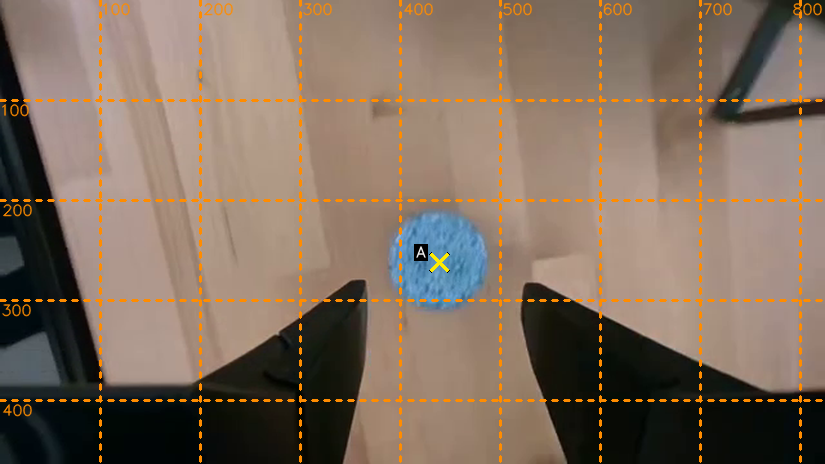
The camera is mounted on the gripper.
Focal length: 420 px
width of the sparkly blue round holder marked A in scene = 2.3 in.
